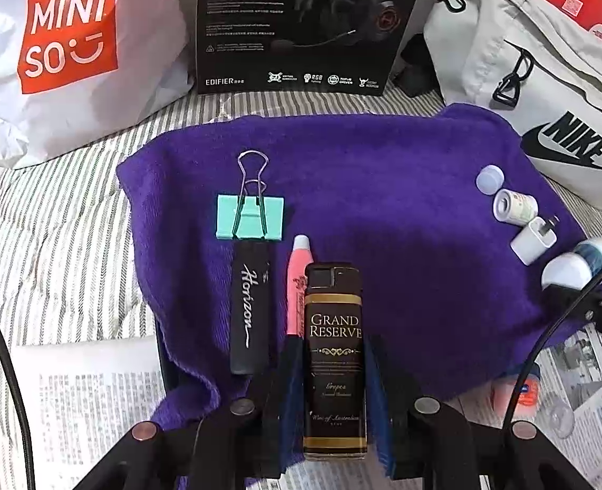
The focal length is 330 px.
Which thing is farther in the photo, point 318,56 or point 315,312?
point 318,56

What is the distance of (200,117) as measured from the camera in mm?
280

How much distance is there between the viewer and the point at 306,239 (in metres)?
0.20

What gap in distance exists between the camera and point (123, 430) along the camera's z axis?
0.13 meters

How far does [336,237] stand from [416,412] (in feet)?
0.49

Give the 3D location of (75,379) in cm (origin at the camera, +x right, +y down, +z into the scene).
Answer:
(-12.9, 7.2, 13.8)

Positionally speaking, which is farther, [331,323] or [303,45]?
[303,45]

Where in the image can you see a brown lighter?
[335,355]

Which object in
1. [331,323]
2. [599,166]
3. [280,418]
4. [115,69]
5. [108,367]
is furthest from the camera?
[599,166]

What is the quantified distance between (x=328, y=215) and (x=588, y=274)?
0.18 meters

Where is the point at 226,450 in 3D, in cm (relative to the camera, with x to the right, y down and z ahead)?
(-1.7, 4.4, 5.9)

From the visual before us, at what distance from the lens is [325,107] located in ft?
1.01

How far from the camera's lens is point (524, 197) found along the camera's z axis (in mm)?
225

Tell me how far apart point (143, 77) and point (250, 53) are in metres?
0.11

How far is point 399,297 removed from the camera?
0.623 ft

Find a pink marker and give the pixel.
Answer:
(297, 286)

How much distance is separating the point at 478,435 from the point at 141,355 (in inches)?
6.42

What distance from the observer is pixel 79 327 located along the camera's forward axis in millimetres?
161

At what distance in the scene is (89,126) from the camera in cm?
22.5
